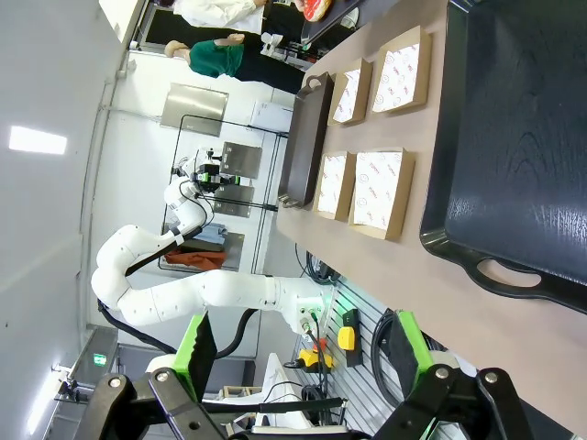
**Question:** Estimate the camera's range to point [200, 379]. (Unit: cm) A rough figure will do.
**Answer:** ~11 centimetres

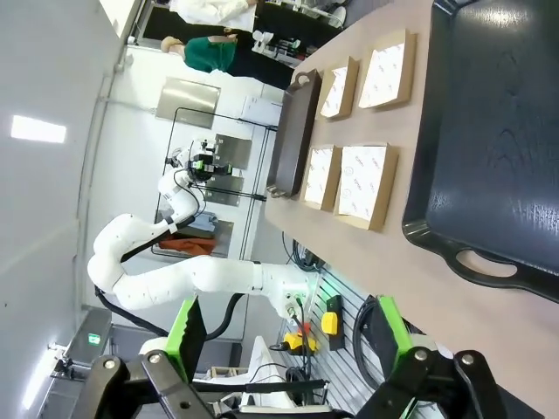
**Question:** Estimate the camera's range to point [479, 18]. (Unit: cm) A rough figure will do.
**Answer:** ~31 centimetres

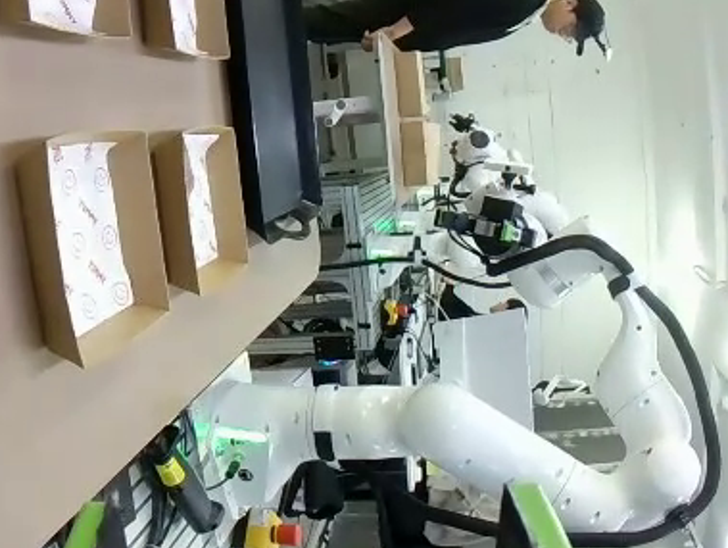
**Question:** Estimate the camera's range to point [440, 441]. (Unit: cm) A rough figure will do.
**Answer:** ~94 centimetres

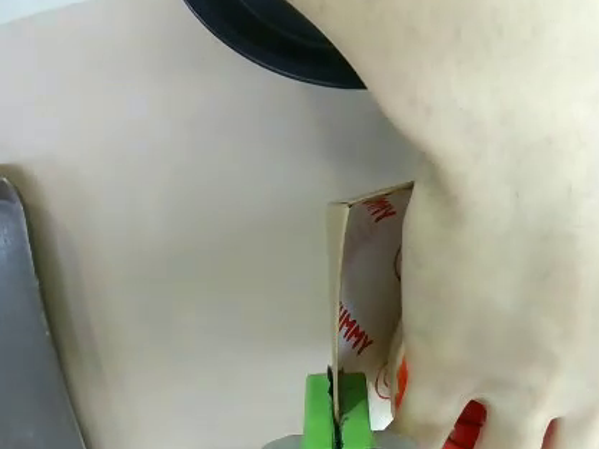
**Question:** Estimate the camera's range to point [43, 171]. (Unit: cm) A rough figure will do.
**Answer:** ~33 centimetres

